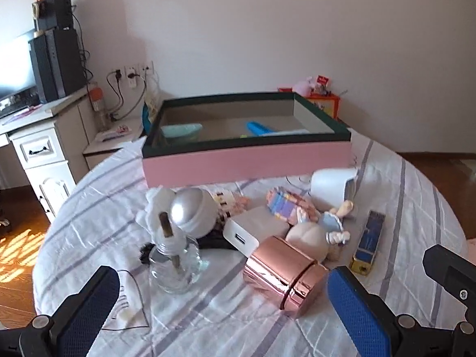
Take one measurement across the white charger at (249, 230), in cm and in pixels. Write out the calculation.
Real size ≈ 5.0 cm
Edges: (230, 242), (276, 216)
Size in the image = √((276 − 230)² + (242 − 216)²) = 53 px
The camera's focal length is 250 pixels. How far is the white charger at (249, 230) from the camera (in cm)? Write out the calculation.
Depth = focal length × real size ÷ size in the image = 250 × 5.0 ÷ 53 = 23.6 cm
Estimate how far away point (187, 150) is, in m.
0.30
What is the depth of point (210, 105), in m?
0.49
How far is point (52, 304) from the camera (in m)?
0.18
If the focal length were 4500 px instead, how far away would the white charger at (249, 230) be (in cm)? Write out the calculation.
Depth = focal length × real size ÷ size in the image = 4500 × 5.0 ÷ 53 = 424.5 cm
